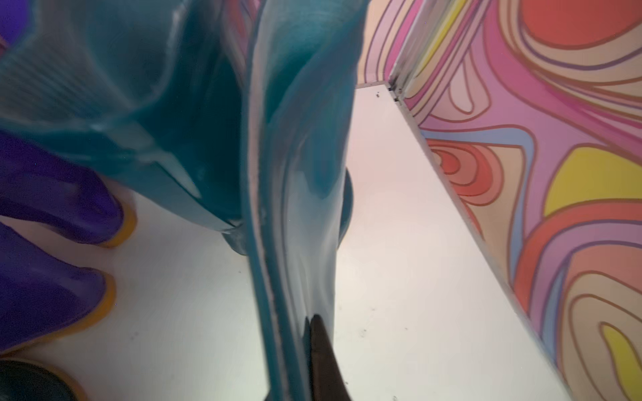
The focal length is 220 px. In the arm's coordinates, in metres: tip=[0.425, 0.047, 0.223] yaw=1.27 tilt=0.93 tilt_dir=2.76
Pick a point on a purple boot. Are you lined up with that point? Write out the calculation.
Purple boot: at (57, 297)
Going straight down, the gripper lands at: (292, 323)
Gap right in the picture ≈ -0.225 m
Gap up in the picture ≈ 0.019 m
Picture right, in the arm's axes = (cos(yaw), sin(yaw)) = (cos(1.27), sin(1.27)) = (0.296, 0.955)
Picture up, in the arm's axes = (-sin(yaw), cos(yaw)) = (-0.955, 0.296)
Move = gap right × picture right + gap up × picture up = -0.225 × (0.296, 0.955) + 0.019 × (-0.955, 0.296) = (-0.085, -0.209) m
Target = tip + move = (0.425, 0.047) + (-0.085, -0.209) = (0.340, -0.162) m
Length of the move = √((-0.085)² + (-0.209)²) = 0.226 m
Lined up (within 0.02 m)? 0.226 ≥ 0.02, so no
